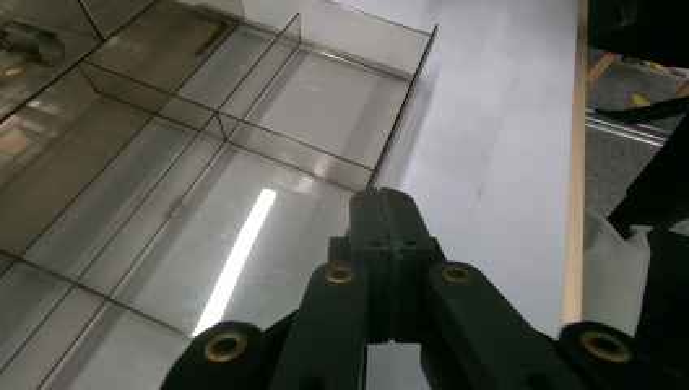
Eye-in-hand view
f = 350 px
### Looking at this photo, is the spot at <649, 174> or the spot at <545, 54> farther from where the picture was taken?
the spot at <649, 174>

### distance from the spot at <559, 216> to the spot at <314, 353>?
roughly 13.8 cm

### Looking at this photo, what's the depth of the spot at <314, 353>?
roughly 4.8 cm

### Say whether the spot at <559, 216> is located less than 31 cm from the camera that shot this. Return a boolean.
true

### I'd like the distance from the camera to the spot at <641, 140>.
roughly 116.7 cm

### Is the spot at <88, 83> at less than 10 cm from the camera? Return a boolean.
false

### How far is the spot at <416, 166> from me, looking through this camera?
roughly 15.5 cm

